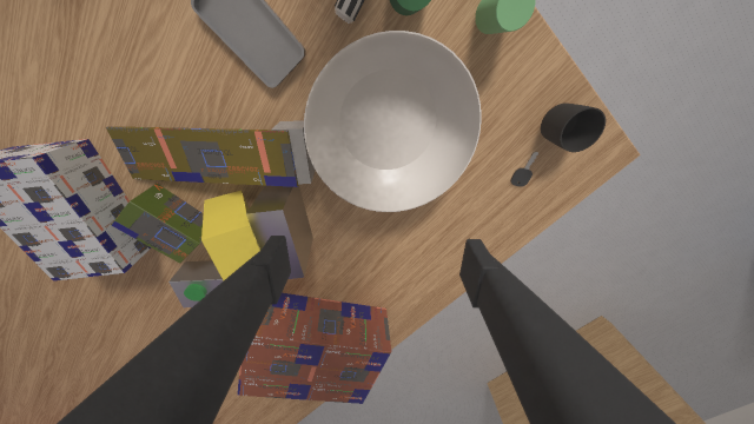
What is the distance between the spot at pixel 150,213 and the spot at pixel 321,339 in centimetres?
~29.7 centimeters
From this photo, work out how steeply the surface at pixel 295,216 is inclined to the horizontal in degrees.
~90 degrees
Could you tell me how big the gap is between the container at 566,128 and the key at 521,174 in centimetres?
~1.9 centimeters
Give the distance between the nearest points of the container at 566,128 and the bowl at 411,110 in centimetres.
~11.0 centimeters
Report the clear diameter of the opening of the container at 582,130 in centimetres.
~5.0 centimeters
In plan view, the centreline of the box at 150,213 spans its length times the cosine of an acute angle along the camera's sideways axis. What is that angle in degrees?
~49 degrees
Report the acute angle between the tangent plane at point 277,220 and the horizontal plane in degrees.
~0 degrees
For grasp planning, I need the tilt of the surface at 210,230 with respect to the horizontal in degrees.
~90 degrees
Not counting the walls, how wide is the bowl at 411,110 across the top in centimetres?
~18.7 centimeters
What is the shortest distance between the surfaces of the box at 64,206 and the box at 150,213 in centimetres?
~0.9 centimeters
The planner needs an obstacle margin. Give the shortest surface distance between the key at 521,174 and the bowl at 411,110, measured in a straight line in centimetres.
~11.7 centimeters
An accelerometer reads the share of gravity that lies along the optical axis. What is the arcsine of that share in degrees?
~59 degrees
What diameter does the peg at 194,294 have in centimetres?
~2.9 centimeters
